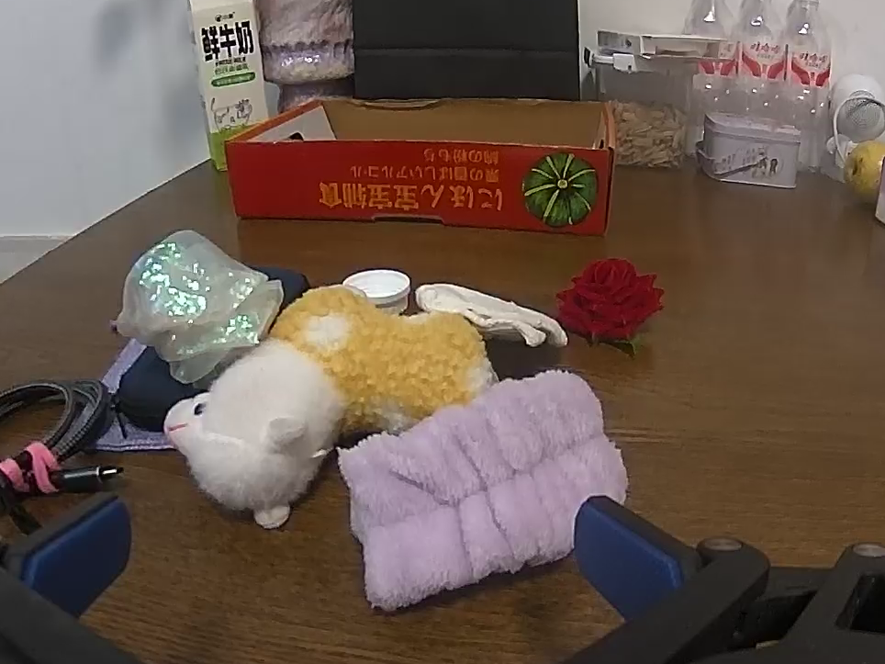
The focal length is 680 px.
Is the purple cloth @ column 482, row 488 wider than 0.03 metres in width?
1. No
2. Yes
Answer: 2.
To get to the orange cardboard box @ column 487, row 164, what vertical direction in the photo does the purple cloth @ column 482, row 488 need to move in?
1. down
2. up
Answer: 2.
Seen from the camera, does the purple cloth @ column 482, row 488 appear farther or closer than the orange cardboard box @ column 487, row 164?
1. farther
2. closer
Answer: 2.
